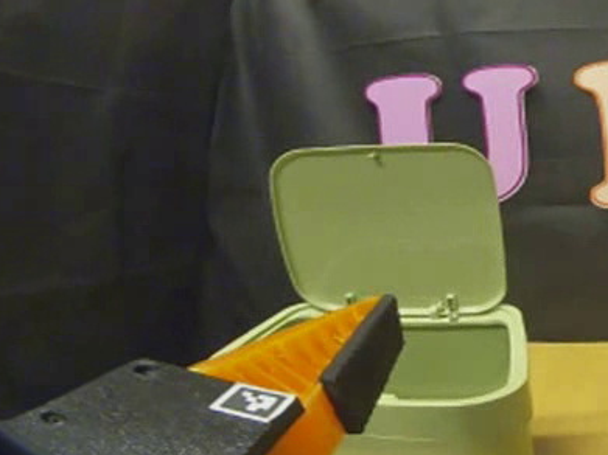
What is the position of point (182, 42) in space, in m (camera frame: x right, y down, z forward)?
(-0.272, -0.386, 0.921)

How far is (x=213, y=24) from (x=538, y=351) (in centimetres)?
97.1

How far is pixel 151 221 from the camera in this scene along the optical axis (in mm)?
897

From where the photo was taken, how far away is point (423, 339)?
412 mm

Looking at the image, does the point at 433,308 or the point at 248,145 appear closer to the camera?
the point at 433,308

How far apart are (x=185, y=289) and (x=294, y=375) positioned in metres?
0.888

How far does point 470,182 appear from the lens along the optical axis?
364mm

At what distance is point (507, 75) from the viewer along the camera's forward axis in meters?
0.689

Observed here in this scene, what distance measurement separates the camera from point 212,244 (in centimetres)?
103.0

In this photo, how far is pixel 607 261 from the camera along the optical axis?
679 millimetres

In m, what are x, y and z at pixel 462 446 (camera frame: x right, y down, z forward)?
(0.076, 0.156, 0.266)

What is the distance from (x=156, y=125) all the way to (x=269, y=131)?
24.1cm

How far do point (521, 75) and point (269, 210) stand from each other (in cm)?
57.7

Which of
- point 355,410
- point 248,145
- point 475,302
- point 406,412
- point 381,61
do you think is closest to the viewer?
point 355,410

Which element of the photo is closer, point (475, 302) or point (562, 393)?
point (475, 302)

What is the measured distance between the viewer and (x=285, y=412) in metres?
0.093

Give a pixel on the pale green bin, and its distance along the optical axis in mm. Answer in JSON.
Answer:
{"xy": [445, 434], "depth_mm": 264}

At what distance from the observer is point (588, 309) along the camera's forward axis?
729 millimetres
